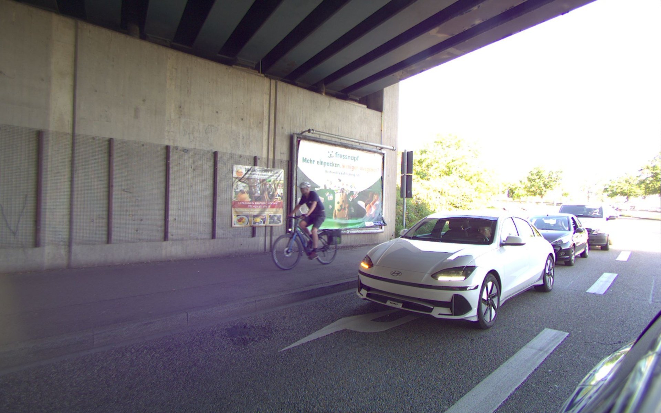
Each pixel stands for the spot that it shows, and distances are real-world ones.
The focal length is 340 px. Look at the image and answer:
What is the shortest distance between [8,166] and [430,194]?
157 ft

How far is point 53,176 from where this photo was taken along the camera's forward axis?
6209mm

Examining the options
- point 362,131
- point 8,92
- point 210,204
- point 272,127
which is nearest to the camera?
point 8,92

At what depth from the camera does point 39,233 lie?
5.99 metres

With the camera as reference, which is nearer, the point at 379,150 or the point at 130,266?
the point at 130,266

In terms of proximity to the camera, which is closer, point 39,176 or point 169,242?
point 39,176

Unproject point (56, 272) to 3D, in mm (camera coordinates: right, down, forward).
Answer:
(-4642, 1161, 5878)

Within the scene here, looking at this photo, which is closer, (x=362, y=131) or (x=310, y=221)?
(x=310, y=221)

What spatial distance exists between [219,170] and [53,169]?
3109 millimetres

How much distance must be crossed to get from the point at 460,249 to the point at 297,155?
576 centimetres

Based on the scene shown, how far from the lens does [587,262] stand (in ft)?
31.6

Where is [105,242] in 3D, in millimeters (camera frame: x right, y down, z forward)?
(-4321, 750, 6684)

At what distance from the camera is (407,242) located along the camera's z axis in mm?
5198

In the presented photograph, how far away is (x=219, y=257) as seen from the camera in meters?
7.89

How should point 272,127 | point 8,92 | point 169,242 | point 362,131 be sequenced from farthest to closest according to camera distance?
1. point 362,131
2. point 272,127
3. point 169,242
4. point 8,92

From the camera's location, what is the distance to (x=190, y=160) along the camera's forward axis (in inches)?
304

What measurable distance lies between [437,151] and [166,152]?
5649 cm

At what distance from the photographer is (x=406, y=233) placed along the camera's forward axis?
598 centimetres

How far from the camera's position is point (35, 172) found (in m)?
6.00

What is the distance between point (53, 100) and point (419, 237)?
6849 millimetres

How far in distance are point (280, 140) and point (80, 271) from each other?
5.25 meters

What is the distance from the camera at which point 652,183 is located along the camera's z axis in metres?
46.7

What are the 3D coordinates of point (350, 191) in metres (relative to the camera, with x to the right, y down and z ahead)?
(0.78, -0.33, 10.84)
